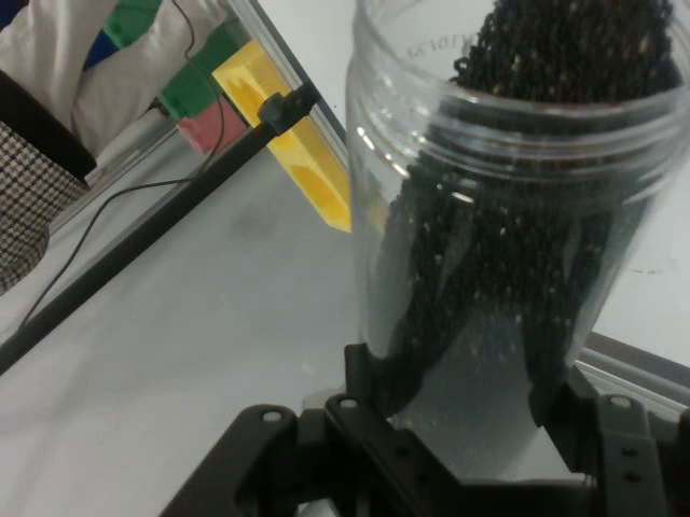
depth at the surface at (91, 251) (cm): 232
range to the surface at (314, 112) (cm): 82
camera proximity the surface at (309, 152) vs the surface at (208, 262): surface at (309, 152)
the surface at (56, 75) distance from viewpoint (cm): 179
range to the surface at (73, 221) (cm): 266
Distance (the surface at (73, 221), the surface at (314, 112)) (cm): 213
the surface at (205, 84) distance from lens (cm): 227
